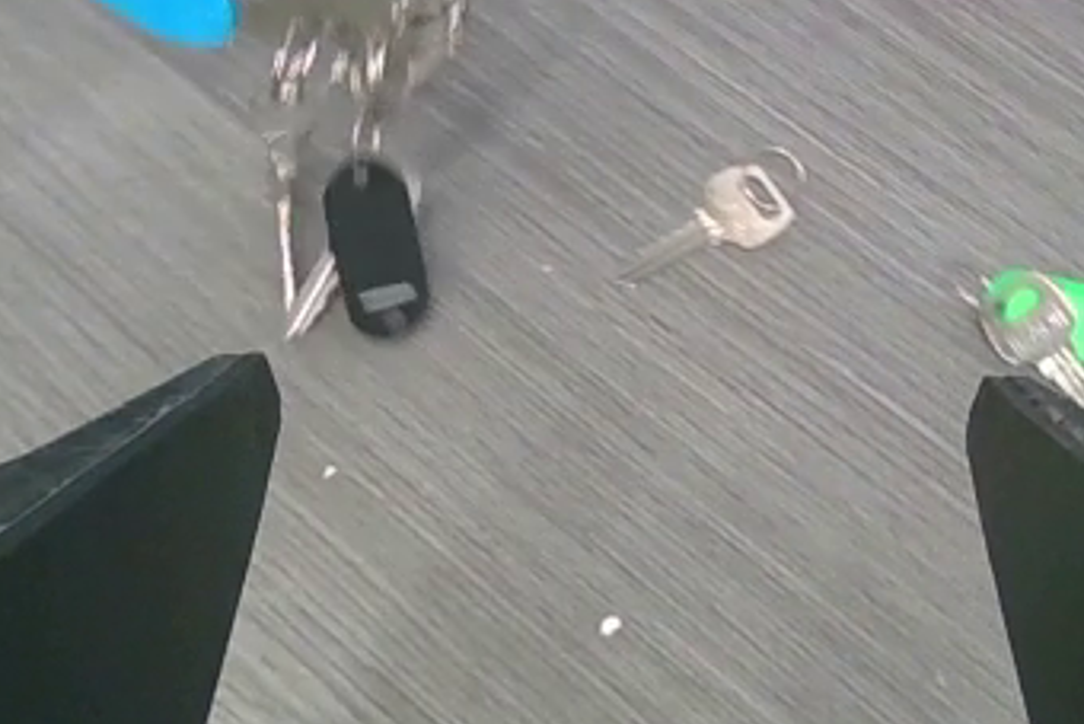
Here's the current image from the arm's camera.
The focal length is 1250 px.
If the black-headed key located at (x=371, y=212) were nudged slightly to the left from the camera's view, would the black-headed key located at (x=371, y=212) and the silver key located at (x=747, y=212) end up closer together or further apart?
further apart

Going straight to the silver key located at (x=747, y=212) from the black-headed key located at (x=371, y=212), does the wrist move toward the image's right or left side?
right

